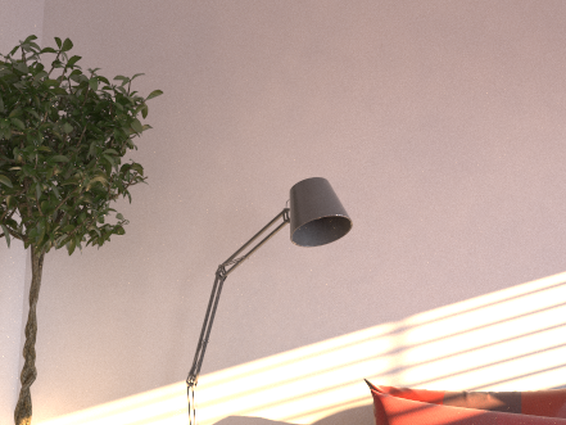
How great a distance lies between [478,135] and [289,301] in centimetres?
88

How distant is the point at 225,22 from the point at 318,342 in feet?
4.01

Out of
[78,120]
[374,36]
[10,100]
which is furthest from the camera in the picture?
[374,36]

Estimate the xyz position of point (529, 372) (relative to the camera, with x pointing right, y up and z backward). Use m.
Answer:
(0.83, -0.54, -3.84)

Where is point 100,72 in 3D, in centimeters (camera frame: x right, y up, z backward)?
(-70, 53, -441)

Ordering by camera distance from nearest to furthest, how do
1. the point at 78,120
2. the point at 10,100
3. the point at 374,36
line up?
the point at 10,100
the point at 78,120
the point at 374,36

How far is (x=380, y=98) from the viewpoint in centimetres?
408

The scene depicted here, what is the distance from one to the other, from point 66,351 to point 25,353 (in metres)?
0.59

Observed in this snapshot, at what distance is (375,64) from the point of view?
4097 millimetres

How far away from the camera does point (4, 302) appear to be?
4.31m

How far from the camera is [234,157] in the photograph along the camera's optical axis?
4.23 meters

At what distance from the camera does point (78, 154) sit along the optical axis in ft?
12.4

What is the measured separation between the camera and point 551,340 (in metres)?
3.83

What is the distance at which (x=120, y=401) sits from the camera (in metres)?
4.28

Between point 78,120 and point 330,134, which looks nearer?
point 78,120

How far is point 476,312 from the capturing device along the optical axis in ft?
12.8

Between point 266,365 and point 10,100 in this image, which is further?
point 266,365

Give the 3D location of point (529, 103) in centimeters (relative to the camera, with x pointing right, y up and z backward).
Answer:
(82, 36, -393)

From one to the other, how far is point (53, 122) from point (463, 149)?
1.42 meters

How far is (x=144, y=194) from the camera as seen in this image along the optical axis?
170 inches

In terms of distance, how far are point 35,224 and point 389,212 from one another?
1.23 metres

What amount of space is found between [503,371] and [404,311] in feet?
1.31
